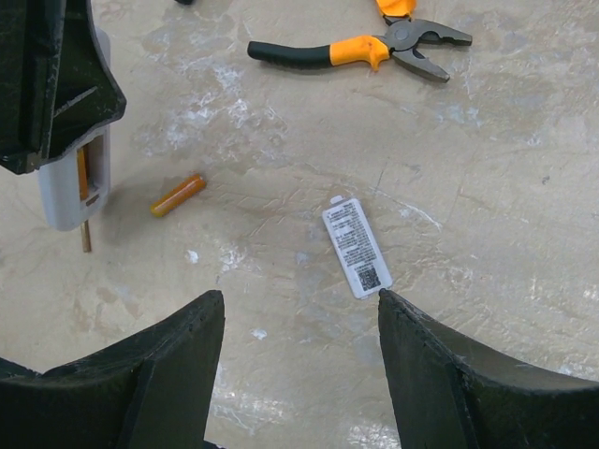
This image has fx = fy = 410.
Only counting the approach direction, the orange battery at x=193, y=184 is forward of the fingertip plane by 13 cm.
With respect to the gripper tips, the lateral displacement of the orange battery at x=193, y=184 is 7 cm to the left.
